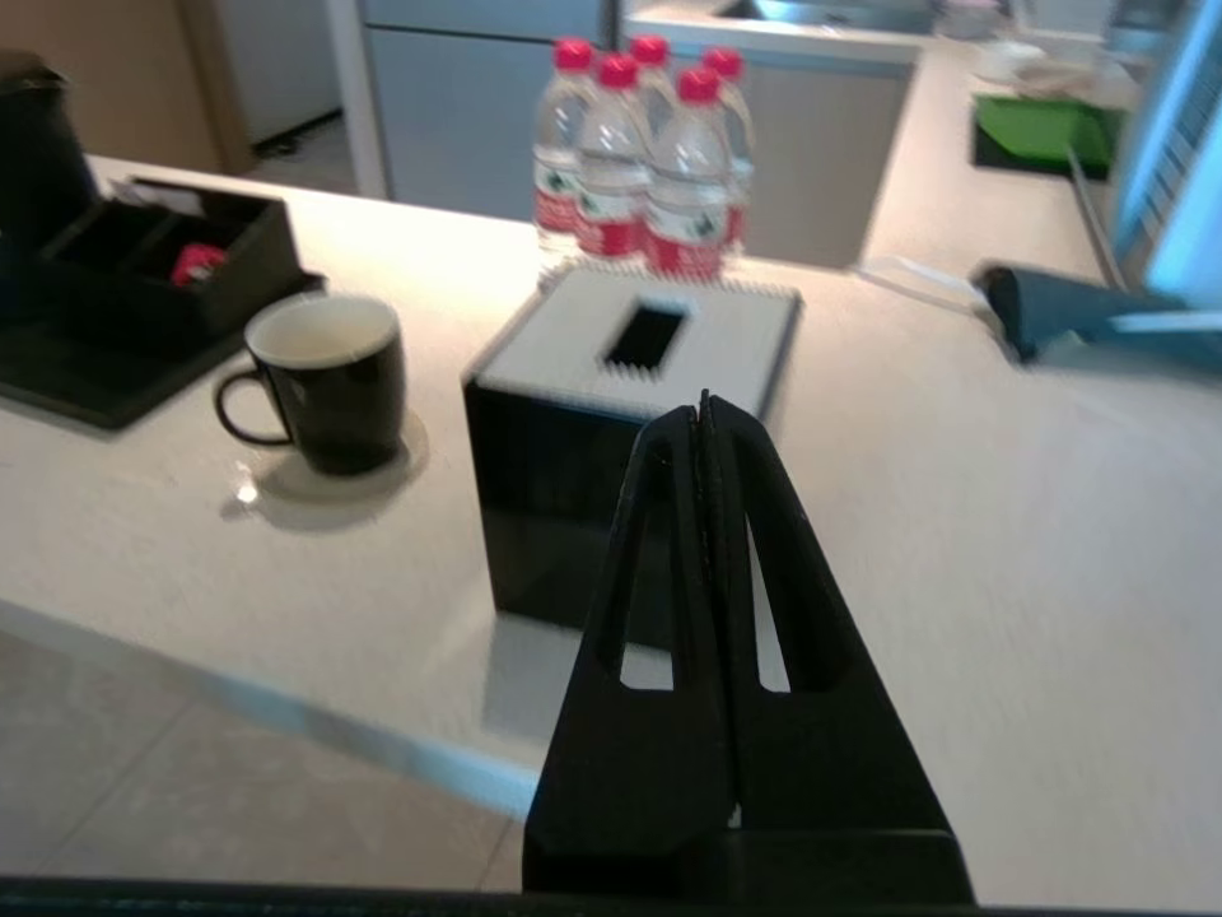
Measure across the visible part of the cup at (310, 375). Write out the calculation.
Real span ≈ 10.6 cm
Edges: (303, 455), (318, 294)
Span in pixels = sqrt((318 - 303)^2 + (455 - 294)^2) = 162 px
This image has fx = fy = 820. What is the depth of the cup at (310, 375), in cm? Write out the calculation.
Distance from the camera = focal length * real span / span in pixels = 820 * 10.6 / 162 = 53.7 cm
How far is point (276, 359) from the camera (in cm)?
47.7
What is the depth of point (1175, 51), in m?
0.669
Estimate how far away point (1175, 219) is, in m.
0.645
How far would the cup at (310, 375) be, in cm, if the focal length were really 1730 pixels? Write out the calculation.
Distance from the camera = focal length * real span / span in pixels = 1730 * 10.6 / 162 = 113.2 cm
